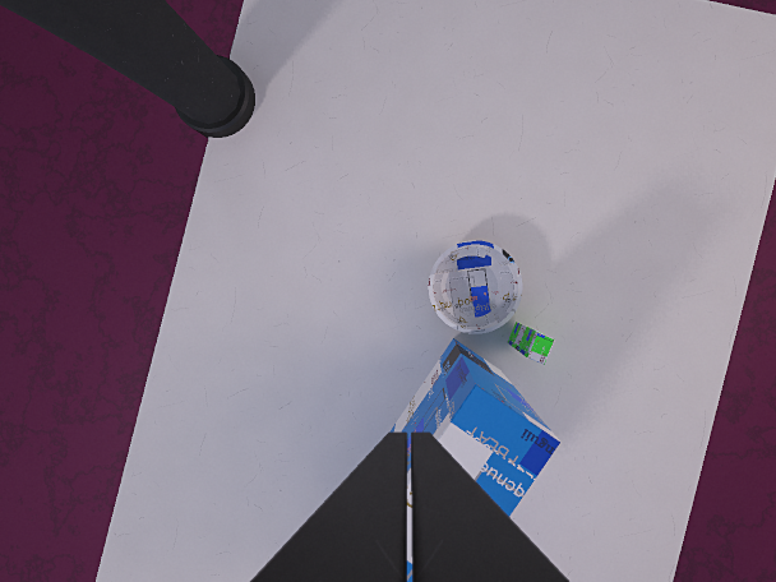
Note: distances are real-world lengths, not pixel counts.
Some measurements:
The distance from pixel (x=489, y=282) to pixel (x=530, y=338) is 9.2 centimeters.
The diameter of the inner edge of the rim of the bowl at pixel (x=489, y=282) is 9.0 centimeters.
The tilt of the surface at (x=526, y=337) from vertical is 0 degrees.
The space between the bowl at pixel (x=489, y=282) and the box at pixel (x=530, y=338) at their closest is 1.5 centimeters.
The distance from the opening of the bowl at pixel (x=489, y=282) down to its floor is 3.3 centimeters.
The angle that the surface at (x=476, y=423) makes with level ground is 0 degrees.
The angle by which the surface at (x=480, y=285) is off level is 0 degrees.
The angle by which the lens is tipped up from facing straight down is 6 degrees.
